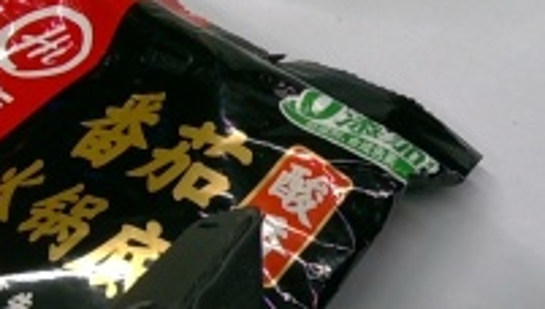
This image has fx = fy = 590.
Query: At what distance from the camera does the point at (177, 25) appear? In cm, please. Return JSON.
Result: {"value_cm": 17.6}
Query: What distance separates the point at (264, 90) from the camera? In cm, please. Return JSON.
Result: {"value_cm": 15.6}
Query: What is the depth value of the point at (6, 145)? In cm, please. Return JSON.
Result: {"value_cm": 16.4}
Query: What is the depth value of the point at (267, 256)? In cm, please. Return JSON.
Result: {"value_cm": 12.6}
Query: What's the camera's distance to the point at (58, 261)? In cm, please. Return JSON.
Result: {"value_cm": 13.0}
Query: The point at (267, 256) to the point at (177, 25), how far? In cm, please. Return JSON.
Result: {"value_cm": 7.9}
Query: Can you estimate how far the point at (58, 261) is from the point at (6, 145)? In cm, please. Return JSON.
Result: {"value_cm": 4.7}
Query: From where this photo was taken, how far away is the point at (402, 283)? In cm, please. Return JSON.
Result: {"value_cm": 15.3}
